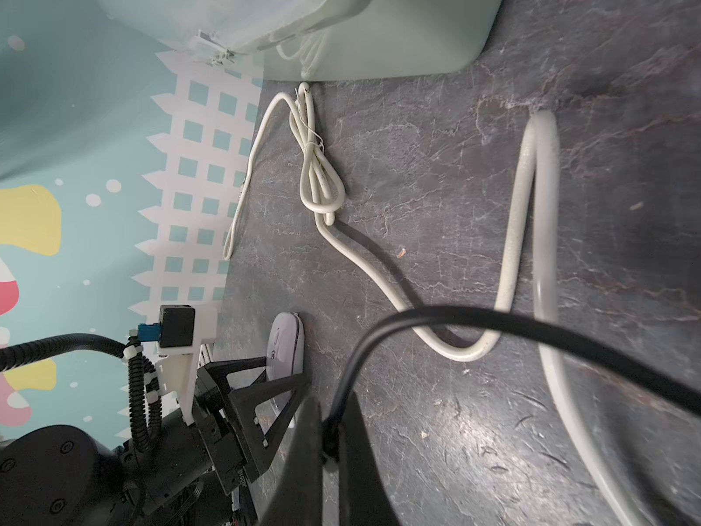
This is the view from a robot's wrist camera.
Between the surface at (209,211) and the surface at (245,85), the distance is 23.0 cm.
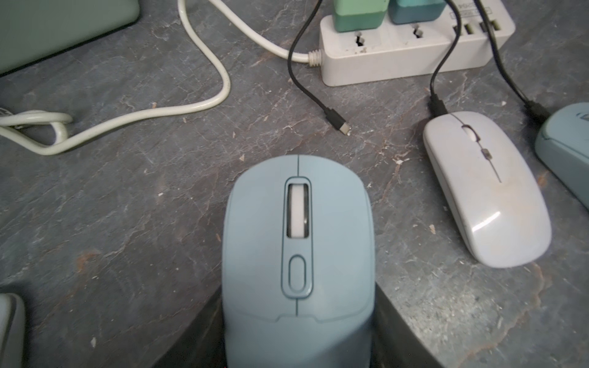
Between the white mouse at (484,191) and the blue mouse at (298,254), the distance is 14.3 cm.
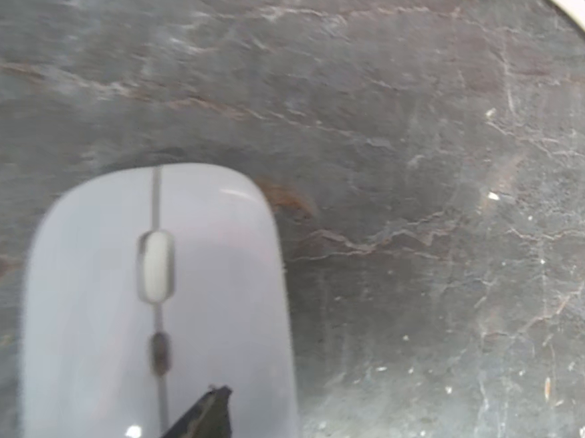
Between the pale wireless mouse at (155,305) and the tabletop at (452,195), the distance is 9.1 cm.
